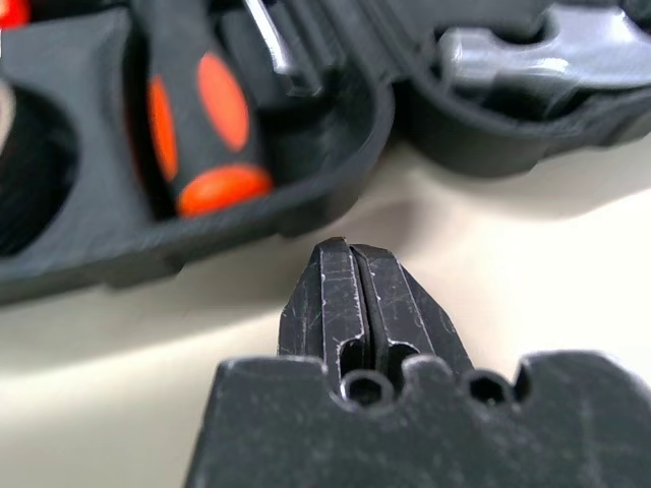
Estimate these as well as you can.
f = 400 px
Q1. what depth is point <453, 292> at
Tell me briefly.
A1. Looks like 10.5 cm.

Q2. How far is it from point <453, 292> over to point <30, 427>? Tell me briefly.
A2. About 10.5 cm apart.

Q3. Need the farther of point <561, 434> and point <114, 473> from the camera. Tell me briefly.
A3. The farther one is point <114, 473>.

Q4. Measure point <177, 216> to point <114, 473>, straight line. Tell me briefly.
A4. Around 5.8 cm.

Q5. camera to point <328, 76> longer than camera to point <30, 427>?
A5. Yep

